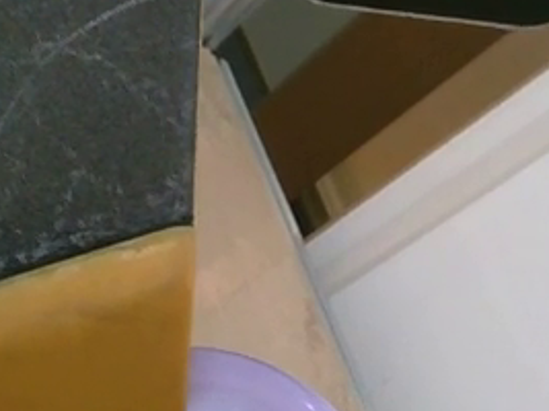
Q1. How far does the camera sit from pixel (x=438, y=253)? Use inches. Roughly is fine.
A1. roughly 30 in

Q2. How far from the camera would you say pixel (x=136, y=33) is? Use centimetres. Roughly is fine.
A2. roughly 5 cm

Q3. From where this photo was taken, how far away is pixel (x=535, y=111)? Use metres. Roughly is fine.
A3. roughly 0.73 m

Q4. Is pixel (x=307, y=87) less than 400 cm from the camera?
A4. yes

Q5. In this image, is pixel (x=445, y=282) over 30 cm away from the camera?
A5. yes

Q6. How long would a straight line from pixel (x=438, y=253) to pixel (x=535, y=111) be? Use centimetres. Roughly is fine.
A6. roughly 15 cm

